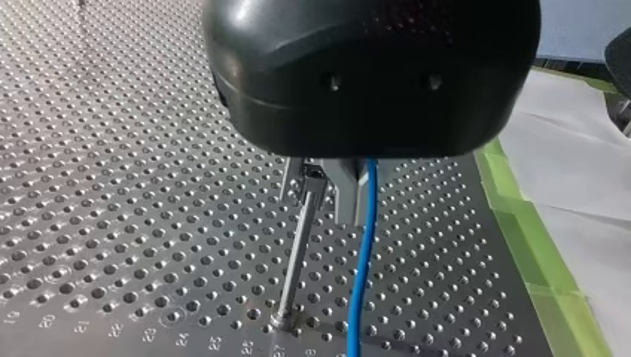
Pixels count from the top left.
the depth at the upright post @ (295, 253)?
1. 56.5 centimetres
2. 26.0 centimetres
2
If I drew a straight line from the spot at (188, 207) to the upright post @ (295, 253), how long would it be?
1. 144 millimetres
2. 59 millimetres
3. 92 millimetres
1
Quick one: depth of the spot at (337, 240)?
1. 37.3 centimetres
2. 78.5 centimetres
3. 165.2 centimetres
1
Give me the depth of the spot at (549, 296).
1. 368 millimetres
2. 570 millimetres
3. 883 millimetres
1
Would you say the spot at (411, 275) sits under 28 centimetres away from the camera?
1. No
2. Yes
1
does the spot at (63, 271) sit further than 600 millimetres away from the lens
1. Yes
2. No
2
